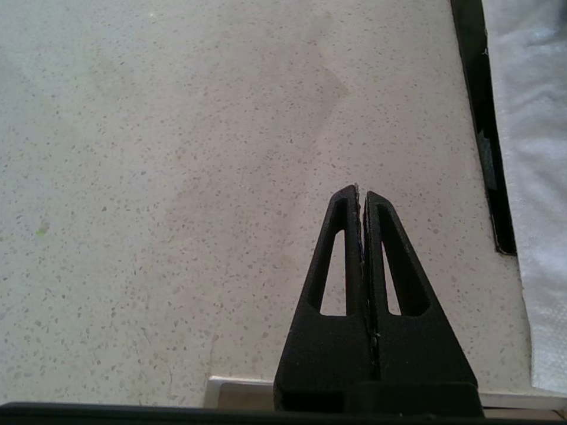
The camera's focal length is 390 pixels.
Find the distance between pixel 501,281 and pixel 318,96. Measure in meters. Looks like 0.21 m.
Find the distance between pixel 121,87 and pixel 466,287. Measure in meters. Looks like 0.33 m.
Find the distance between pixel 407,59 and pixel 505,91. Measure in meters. Looks like 0.09 m.
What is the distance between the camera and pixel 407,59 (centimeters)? Somewhere near 35 cm.
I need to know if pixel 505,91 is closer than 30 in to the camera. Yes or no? Yes
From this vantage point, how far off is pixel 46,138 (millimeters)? 324 mm from the camera.
